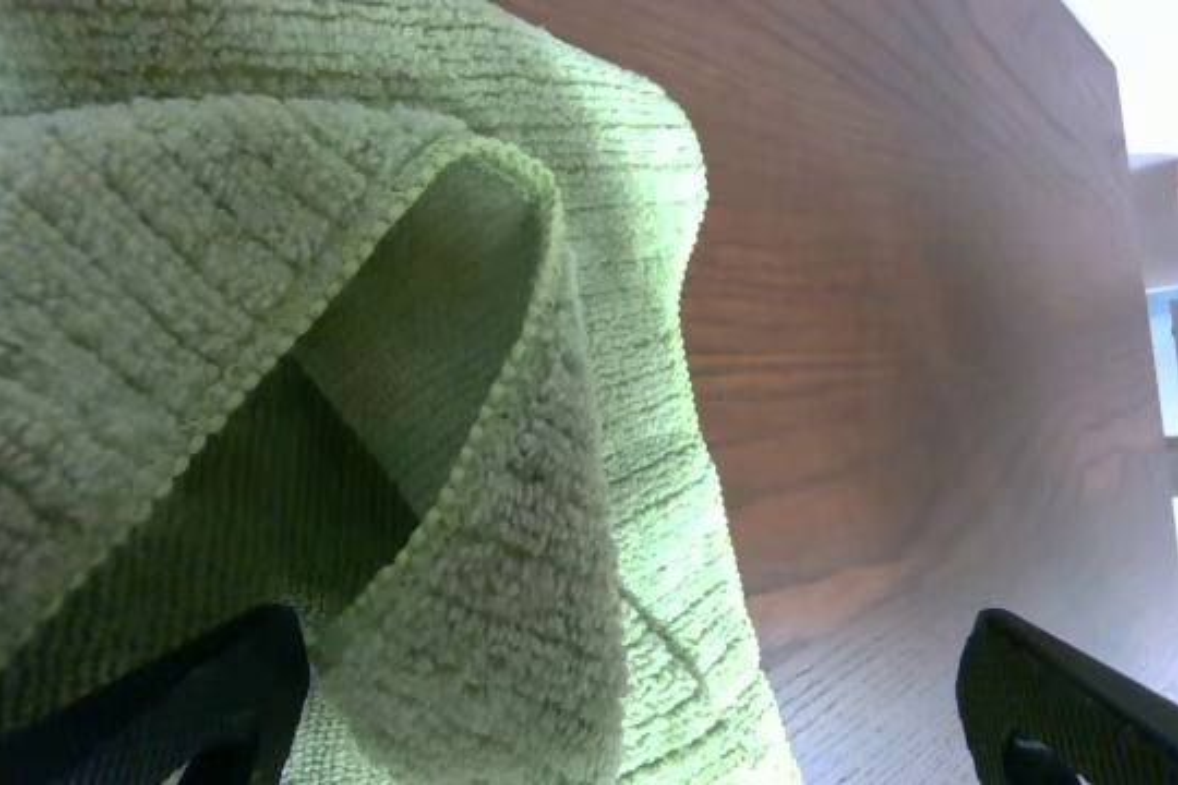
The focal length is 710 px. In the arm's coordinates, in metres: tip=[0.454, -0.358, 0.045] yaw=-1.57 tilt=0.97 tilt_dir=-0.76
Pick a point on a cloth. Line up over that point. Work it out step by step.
Cloth: at (313, 216)
Where the gripper would land: (612, 642)
Offset right in the picture: about -0.041 m
Offset up in the picture: about 0.051 m
Picture right, in the arm's axes = (cos(yaw), sin(yaw)) = (cos(-1.57), sin(-1.57)) = (0.001, -1.000)
Picture up, in the arm's axes = (-sin(yaw), cos(yaw)) = (1.000, 0.001)
Move = offset right * picture right + offset up * picture up = -0.041 * (0.001, -1.000) + 0.051 * (1.000, 0.001) = (0.051, 0.041) m
New position = tip + move = (0.454, -0.358) + (0.051, 0.041) = (0.505, -0.317) m
Length of the move = sqrt(0.051^2 + 0.041^2) = 0.065 m
Lined up to begin with (within 0.02 m)? 0.065 >= 0.02, so no
